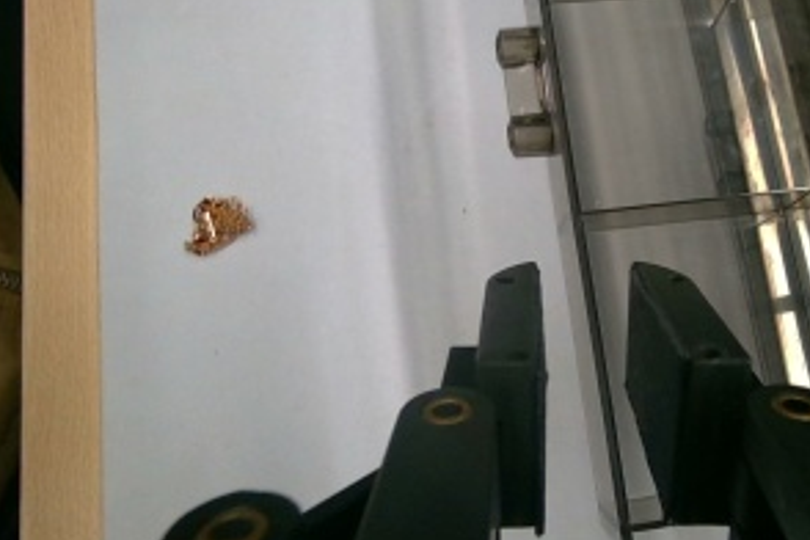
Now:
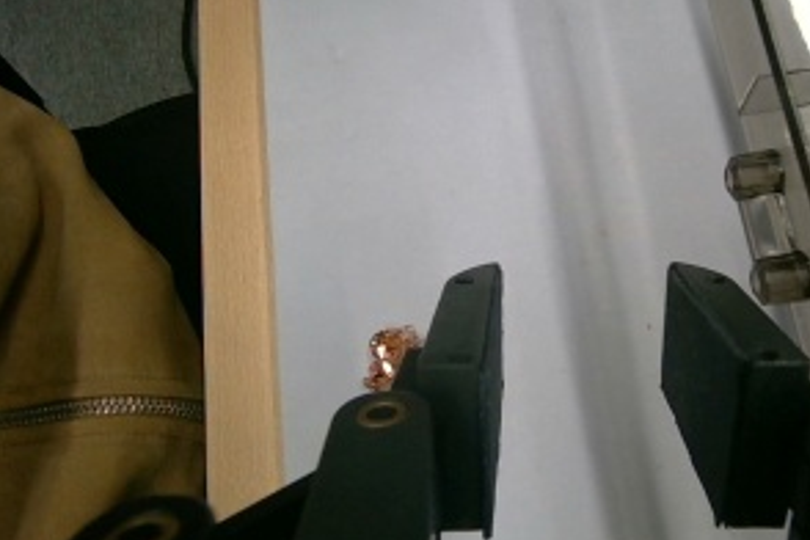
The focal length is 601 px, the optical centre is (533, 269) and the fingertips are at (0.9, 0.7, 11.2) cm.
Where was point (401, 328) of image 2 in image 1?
[228, 198]
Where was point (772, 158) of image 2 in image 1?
[534, 32]
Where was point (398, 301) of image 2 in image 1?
[225, 173]
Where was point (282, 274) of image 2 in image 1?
[106, 142]
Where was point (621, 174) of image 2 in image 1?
[450, 73]
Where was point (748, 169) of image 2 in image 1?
[511, 41]
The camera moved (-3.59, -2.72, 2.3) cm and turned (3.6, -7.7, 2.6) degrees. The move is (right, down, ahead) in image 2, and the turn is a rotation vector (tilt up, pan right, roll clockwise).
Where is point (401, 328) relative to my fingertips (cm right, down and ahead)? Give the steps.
Match in image 1: (228, 198)
Lens distortion: small
With the camera's turn undone = (228, 198) rotated by (-3.6, 7.7, -2.6) degrees = (323, 250)
Parallax in x = 323 - 401 = -78 px
Pixels from centre = 323 - 533 = -210 px
Depth = (focal length * move right - pixels from centre * move ahead) / parallax = (601 * (-3.59) - (-210) * 2.3) / (-78) = (-2157.59 - (-483)) / (-78) = -1674.59 / (-78) = 21.5 cm
Right of the camera = (x - centre x) * depth / focal length = (401 - 533) * 21.5 / 601 = -4.7 cm
Down from the camera = (y - centre y) * depth / focal length = (328 - 269) * 21.5 / 601 = 2.1 cm
Offset = (right, down, depth) - fingertips = (-4.7, 2.1, 21.5) - (0.9, 0.7, 11.2) = (-5.6, 1.4, 10.3) cm
Between the fingers? no
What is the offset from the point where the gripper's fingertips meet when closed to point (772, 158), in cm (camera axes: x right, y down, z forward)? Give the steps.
Match in image 1: (534, 32)
Lens distortion: small
With the camera's turn undone = (534, 32) rotated by (-3.6, 7.7, -2.6) degrees = (605, 71)
Parallax in x = 605 - 772 = -167 px
Pixels from centre = 605 - 533 = 72 px
Depth = (focal length * move right - pixels from centre * move ahead) / parallax = (601 * (-3.59) - 72 * 2.3) / (-167) = (-2157.59 - 165.6) / (-167) = -2323.19 / (-167) = 13.9 cm
Right of the camera = (x - centre x) * depth / focal length = (772 - 533) * 13.9 / 601 = 5.5 cm
Down from the camera = (y - centre y) * depth / focal length = (158 - 269) * 13.9 / 601 = -2.6 cm
Offset = (right, down, depth) - fingertips = (5.5, -2.6, 13.9) - (0.9, 0.7, 11.2) = (4.6, -3.3, 2.7) cm
Between the fingers? no
